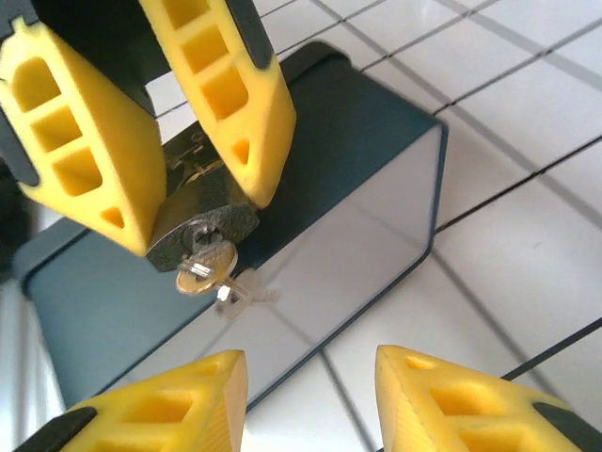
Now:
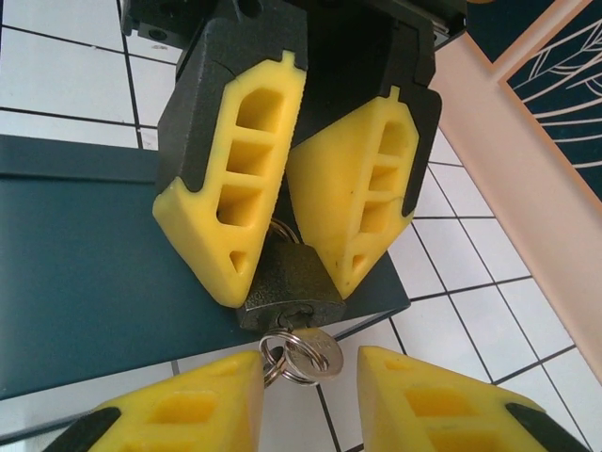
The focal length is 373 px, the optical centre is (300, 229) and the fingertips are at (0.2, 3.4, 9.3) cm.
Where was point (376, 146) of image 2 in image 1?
[166, 24]
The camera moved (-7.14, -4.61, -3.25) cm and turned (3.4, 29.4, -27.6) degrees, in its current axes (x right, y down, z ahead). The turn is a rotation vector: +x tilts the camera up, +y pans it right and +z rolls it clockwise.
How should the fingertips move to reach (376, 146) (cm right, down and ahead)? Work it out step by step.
In image 1: (166, 24)
Lens distortion: small
Without the rotation = (166, 24) rotated by (-3.4, -29.4, 27.6) degrees = (57, -104)
Disparity in x = 57 - 376 = -319 px
Pixels from centre = 57 - 300 = -243 px
Depth = (focal length × move right - pixels from centre × move ahead) / disparity = (373 × (-7.14) - (-243) × (-3.25)) / (-319) = (-2663.22 - 789.75) / (-319) = -3452.97 / (-319) = 10.8 cm
Right of the camera = (x - centre x) × depth / focal length = (376 - 300) × 10.8 / 373 = 2.2 cm
Down from the camera = (y - centre y) × depth / focal length = (146 - 229) × 10.8 / 373 = -2.4 cm
From the fingertips = (right, down, depth) - fingertips = (2.2, -2.4, 10.8) - (0.2, 3.4, 9.3) = (2.0, -5.8, 1.5) cm
Between the fingers? no
